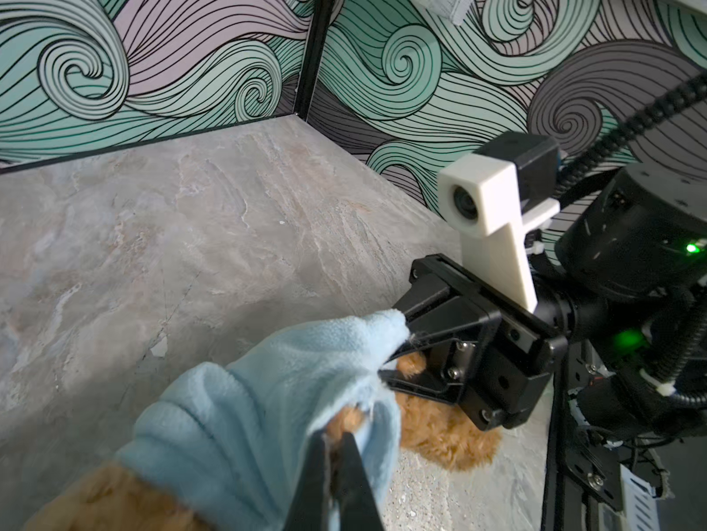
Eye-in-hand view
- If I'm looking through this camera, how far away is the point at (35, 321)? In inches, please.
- Close to 9.9 in.
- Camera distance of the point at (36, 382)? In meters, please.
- I'd estimate 0.225 m.
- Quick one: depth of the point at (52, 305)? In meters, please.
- It's 0.266 m away.
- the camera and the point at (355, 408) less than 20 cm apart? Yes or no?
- yes
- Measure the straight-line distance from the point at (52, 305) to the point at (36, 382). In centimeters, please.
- Straight line: 7.5 cm.
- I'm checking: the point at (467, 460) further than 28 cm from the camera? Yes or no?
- no
